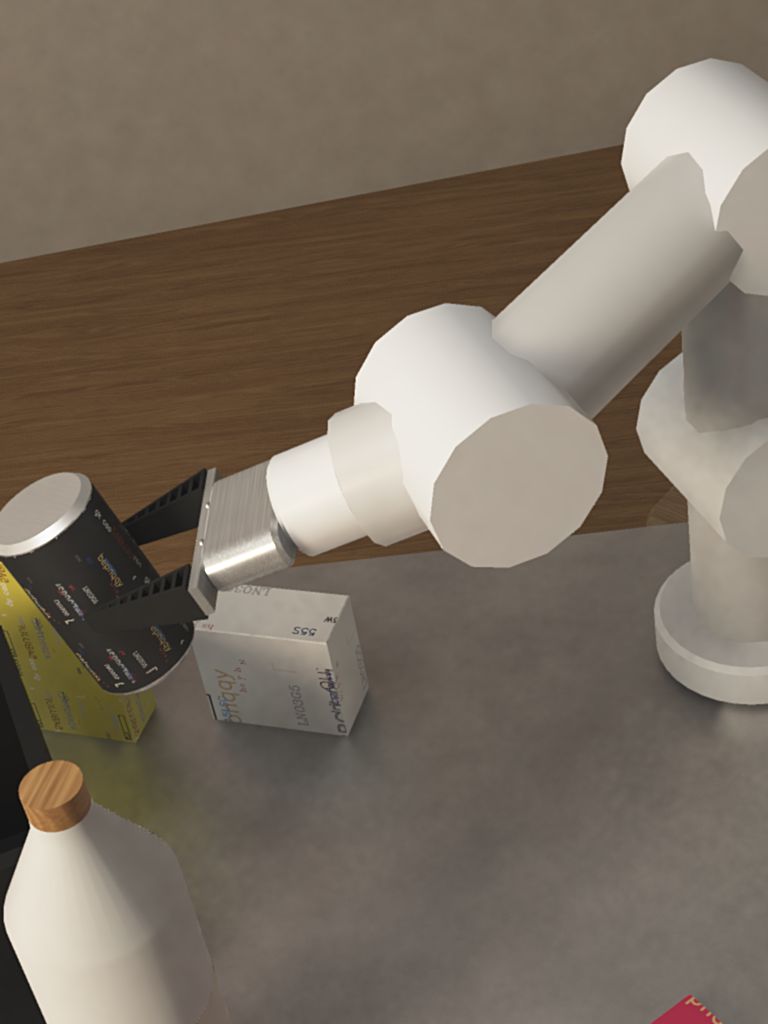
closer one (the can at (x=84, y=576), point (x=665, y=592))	the can at (x=84, y=576)
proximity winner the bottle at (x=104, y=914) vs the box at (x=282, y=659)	the bottle
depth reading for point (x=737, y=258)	1013 mm
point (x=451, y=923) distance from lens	1132 mm
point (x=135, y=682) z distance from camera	1043 mm
